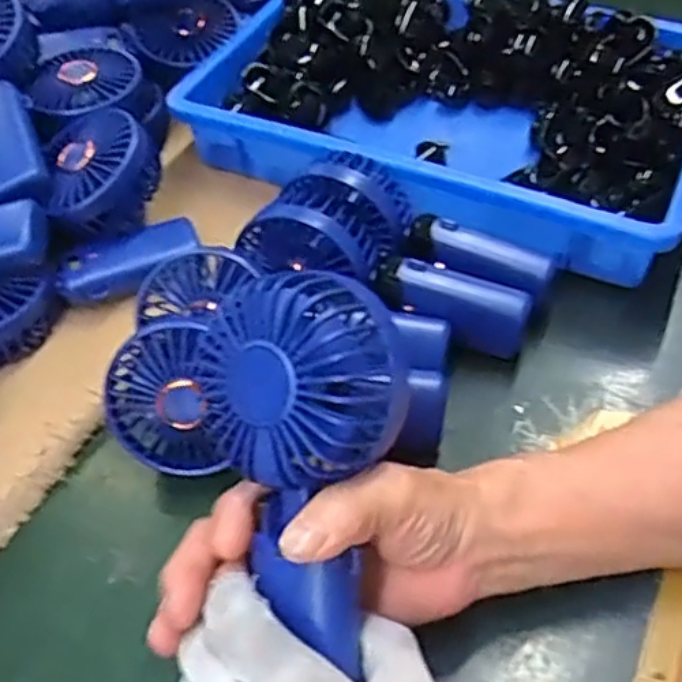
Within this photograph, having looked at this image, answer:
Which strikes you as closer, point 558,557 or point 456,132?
point 558,557

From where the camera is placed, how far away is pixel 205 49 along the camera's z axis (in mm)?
639

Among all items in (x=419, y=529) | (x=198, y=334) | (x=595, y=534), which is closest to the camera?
(x=419, y=529)

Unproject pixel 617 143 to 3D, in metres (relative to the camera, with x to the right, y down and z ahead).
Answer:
(0.194, -0.138, 0.556)

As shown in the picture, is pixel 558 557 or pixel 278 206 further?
pixel 278 206

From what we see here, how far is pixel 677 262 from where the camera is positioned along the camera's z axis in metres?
0.524

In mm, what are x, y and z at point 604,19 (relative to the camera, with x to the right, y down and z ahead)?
(201, -245, 599)

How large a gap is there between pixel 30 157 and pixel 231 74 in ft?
0.596

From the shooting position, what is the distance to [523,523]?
1.198 feet

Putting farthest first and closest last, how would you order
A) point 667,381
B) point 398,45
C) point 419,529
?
point 398,45 → point 667,381 → point 419,529

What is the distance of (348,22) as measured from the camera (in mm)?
634

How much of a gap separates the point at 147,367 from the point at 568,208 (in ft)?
0.868

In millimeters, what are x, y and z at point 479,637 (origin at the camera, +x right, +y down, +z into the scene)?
(67, 142, 396)

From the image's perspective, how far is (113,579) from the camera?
0.435 metres

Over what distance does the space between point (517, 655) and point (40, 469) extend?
0.280 metres

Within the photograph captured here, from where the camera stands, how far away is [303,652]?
30.8 centimetres

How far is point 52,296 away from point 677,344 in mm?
393

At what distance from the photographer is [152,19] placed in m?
0.631

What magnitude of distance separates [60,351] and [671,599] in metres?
0.381

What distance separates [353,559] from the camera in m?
0.323

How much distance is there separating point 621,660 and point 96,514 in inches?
11.15

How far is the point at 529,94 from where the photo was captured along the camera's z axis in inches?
24.26

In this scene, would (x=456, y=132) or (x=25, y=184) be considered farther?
(x=456, y=132)
